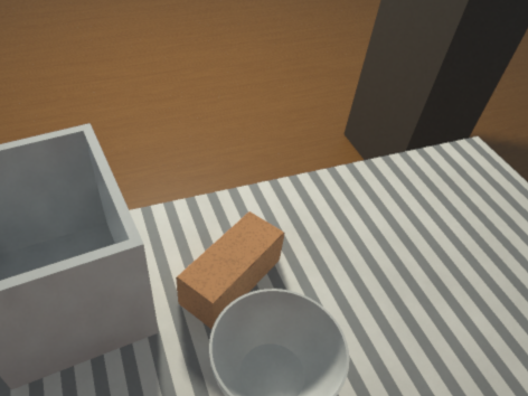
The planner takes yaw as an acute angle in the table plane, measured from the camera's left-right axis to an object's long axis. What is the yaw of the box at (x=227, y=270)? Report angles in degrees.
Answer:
about 54°
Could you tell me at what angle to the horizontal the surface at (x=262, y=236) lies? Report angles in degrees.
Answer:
about 0°
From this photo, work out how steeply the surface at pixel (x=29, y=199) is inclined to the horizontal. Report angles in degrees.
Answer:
about 90°
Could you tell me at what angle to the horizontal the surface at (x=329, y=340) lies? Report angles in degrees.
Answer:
about 71°
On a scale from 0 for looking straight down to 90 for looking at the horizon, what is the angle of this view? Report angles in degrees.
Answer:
about 45°
